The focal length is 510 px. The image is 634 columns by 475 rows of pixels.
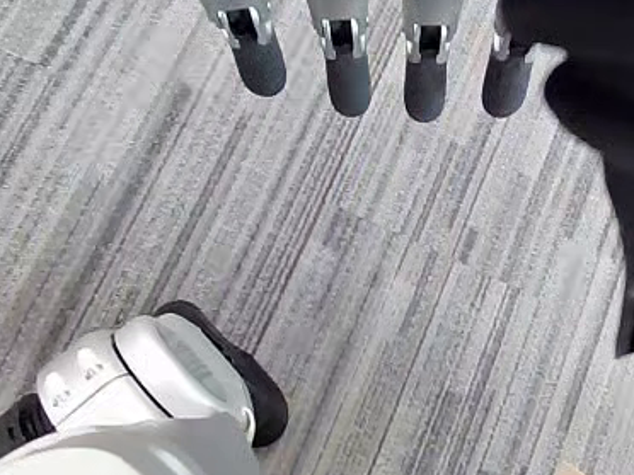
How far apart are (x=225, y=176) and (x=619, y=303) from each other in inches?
21.48

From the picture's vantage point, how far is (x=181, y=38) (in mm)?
613

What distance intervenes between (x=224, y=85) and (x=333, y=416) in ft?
1.329

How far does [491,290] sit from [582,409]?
205 millimetres

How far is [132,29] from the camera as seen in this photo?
606 millimetres

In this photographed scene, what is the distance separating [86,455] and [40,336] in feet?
1.426

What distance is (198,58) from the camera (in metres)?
0.615

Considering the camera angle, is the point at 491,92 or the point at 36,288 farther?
the point at 36,288

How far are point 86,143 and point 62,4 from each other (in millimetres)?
152

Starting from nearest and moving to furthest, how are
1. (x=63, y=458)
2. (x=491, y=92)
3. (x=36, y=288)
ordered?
(x=491, y=92)
(x=63, y=458)
(x=36, y=288)

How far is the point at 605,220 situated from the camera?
66.4cm

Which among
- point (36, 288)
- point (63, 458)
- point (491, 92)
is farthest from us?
point (36, 288)

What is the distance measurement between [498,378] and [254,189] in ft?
1.265

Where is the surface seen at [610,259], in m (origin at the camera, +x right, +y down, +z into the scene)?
(0.407, 0.032, 0.663)

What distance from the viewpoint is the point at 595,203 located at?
664 millimetres

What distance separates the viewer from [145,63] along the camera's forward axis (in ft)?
1.994

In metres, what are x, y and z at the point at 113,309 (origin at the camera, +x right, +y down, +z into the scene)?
(-0.209, 0.073, 0.601)

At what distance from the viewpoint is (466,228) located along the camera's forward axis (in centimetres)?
64.6

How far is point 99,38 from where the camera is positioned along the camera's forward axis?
60.2 cm

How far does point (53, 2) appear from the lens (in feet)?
1.956

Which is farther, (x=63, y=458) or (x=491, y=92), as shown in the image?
(x=63, y=458)

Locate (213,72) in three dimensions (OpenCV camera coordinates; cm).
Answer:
(-11.6, -19.2, 61.6)

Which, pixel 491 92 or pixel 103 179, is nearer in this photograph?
pixel 491 92
